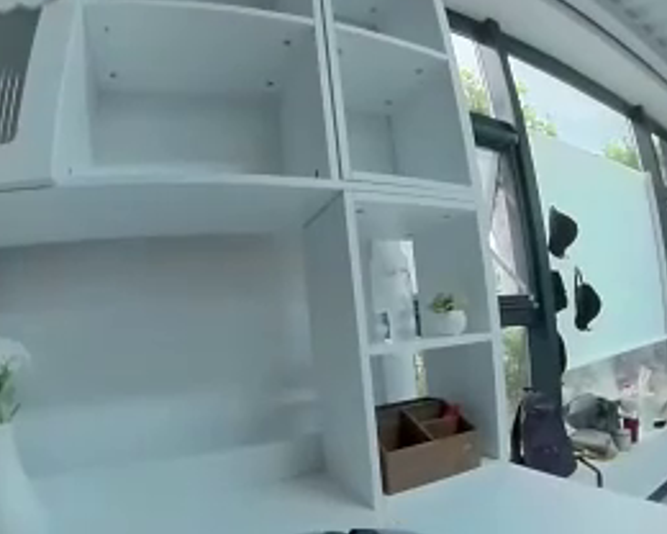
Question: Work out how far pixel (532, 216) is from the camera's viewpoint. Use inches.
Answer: 64.7 in

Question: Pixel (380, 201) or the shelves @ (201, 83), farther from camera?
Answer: The shelves @ (201, 83)

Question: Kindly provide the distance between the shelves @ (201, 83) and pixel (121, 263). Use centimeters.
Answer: 39.5 cm

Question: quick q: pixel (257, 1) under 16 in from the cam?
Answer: No

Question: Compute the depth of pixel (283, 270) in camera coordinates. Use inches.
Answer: 33.3 in

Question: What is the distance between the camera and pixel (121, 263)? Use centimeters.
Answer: 72.0 cm

